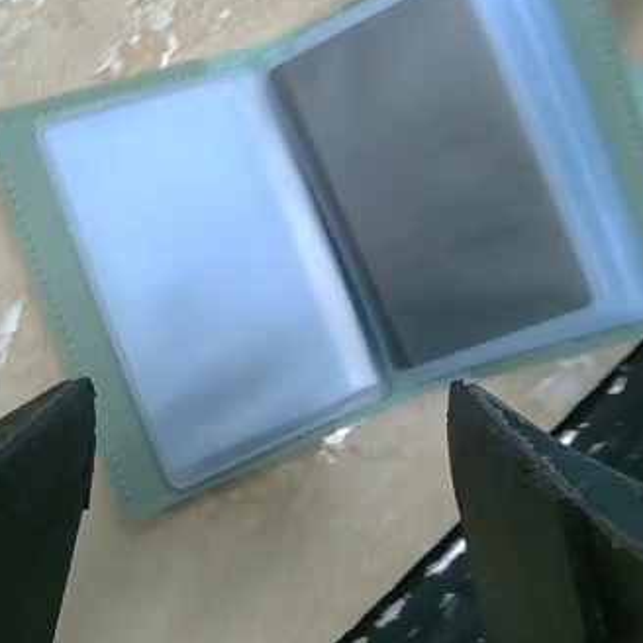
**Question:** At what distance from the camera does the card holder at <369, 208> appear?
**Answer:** 0.190 m

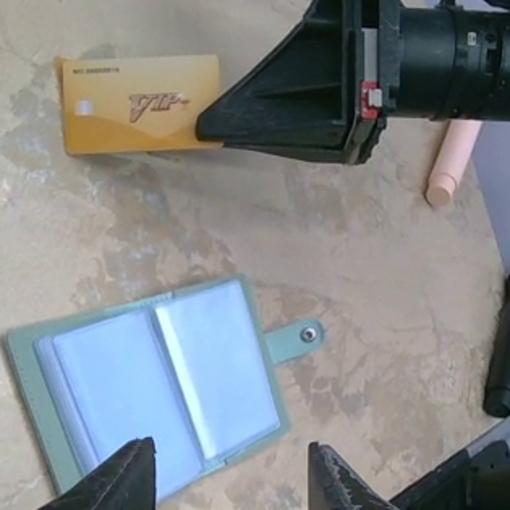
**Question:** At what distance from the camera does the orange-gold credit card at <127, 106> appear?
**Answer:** 0.338 m

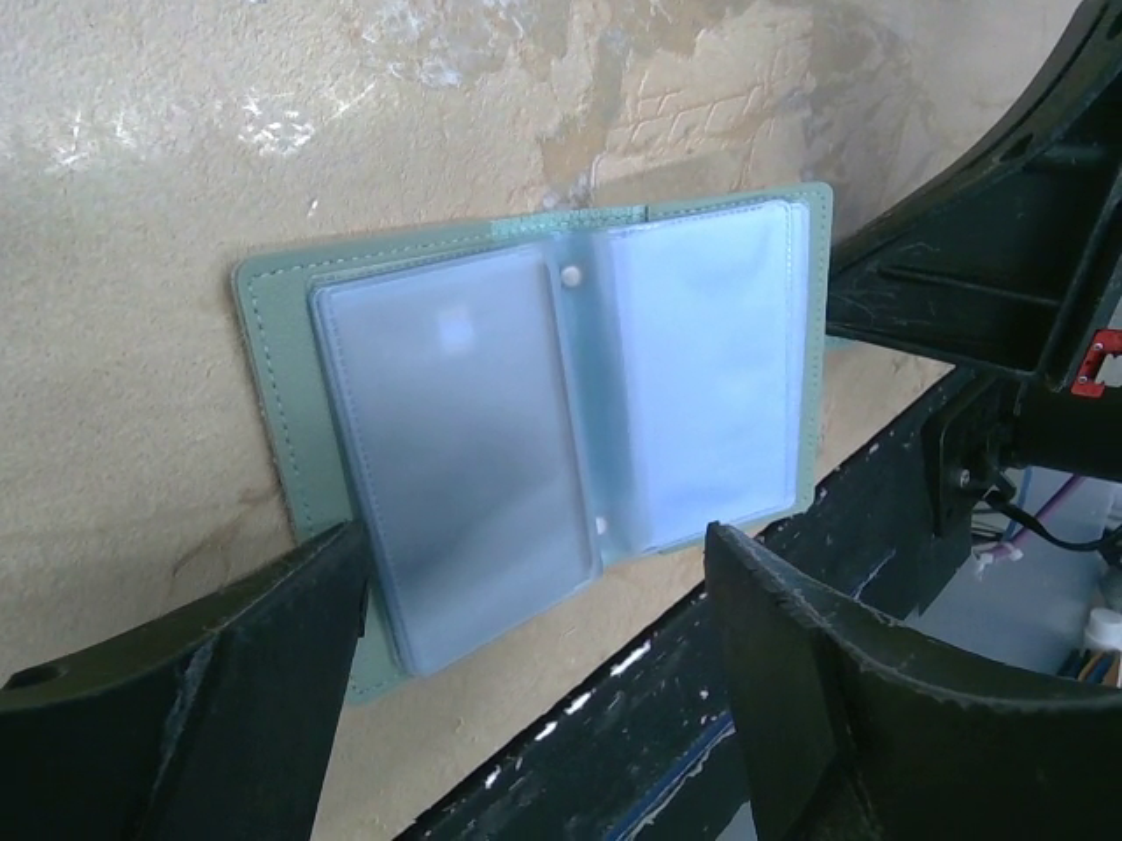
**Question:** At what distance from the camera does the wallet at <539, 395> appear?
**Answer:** 0.169 m

